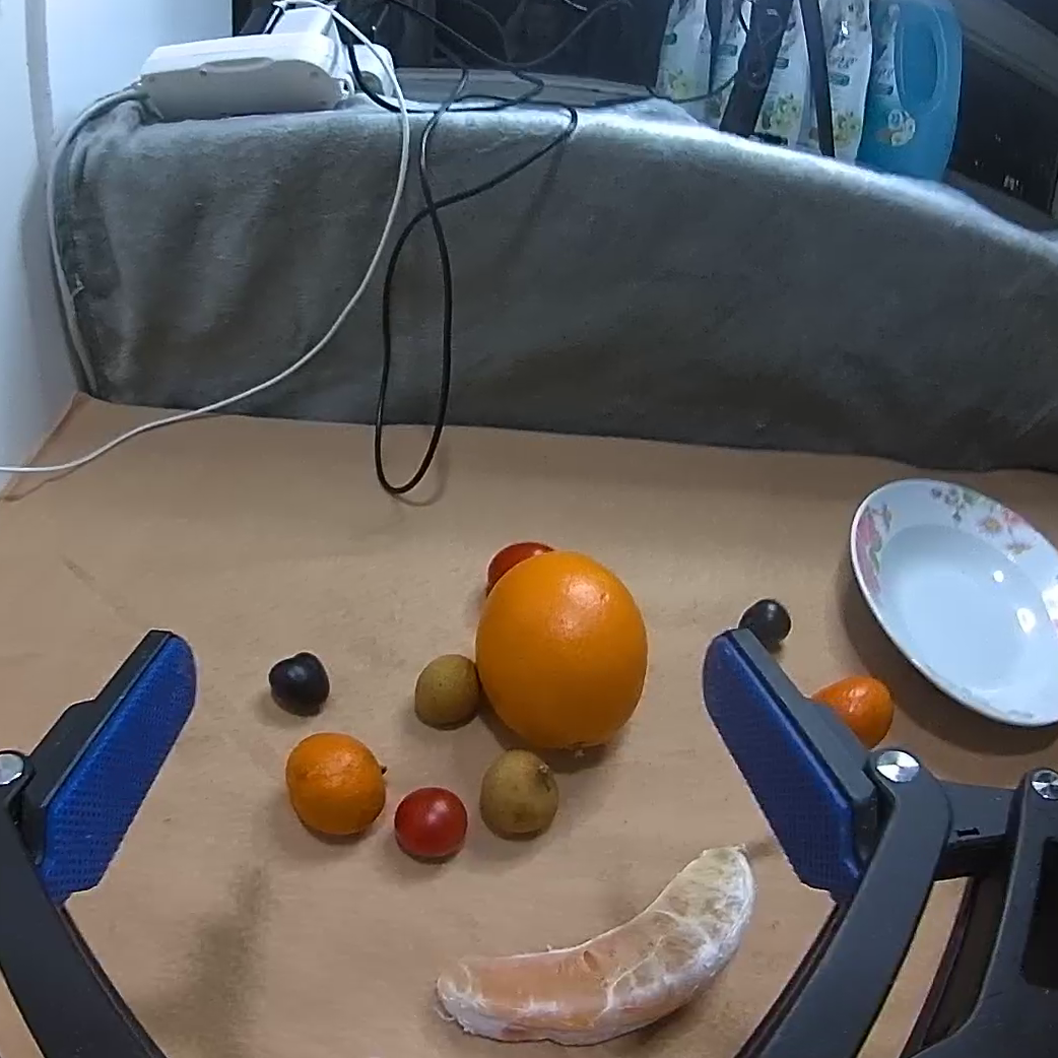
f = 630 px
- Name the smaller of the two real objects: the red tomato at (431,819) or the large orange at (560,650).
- the red tomato
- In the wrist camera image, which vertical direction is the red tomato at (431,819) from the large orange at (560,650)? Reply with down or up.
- down
